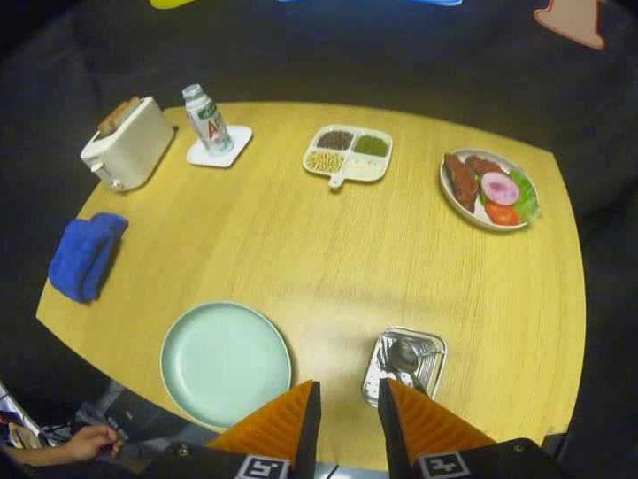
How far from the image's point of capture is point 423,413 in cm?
9.0

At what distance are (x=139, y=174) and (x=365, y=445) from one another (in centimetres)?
72.6

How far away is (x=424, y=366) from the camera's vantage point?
0.336 m

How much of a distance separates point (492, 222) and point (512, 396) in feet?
1.059

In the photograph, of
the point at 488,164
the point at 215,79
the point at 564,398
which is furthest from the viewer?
the point at 215,79

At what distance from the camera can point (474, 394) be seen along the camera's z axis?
30.6cm

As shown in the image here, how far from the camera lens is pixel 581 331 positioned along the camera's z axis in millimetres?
310

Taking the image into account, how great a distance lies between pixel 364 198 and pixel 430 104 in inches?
12.02

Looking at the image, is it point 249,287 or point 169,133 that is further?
point 169,133

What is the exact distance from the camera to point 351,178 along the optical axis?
498 mm

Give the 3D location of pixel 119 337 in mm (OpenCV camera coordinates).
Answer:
(-363, 183, 400)

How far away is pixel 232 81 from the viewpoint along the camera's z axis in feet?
2.000

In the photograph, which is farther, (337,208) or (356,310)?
(337,208)

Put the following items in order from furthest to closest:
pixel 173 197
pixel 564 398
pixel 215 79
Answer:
pixel 215 79 > pixel 173 197 > pixel 564 398

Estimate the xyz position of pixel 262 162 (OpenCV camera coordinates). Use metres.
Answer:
(-0.115, -0.177, 0.555)

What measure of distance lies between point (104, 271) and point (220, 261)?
0.284 meters

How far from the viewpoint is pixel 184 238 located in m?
0.485

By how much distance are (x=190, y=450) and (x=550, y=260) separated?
1.810ft

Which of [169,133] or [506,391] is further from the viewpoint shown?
[169,133]

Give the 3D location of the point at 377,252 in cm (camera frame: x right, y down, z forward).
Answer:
(8.8, 2.2, 43.2)

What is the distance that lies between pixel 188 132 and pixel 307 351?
65.6cm

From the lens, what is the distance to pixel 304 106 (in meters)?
0.638

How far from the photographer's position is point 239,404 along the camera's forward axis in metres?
0.328
